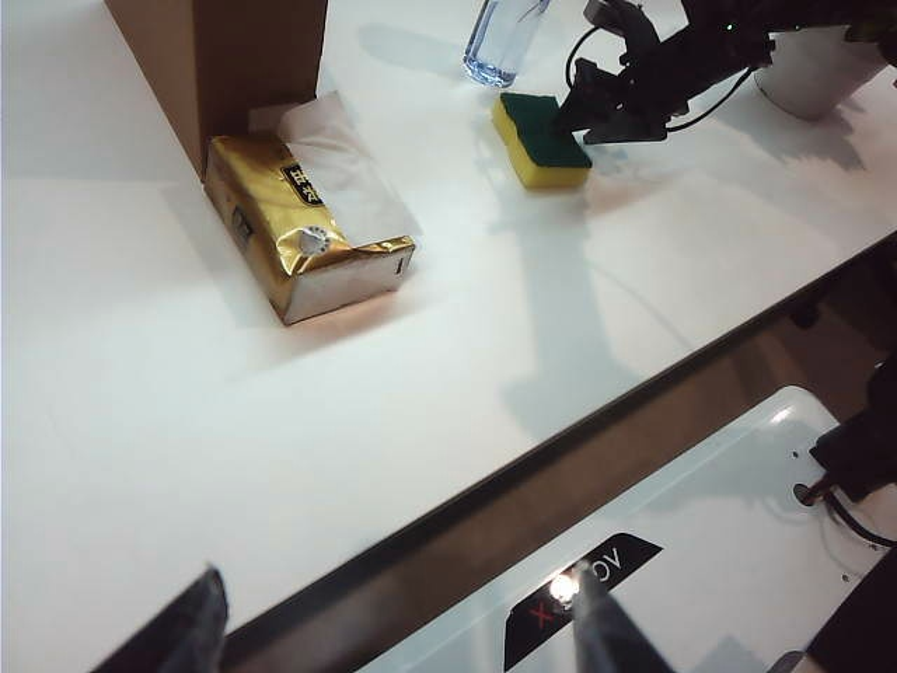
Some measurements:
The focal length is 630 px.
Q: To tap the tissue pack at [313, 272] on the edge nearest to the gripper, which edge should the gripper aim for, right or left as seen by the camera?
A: right
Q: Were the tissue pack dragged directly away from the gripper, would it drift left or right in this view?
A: left
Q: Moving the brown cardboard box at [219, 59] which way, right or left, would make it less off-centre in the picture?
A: right
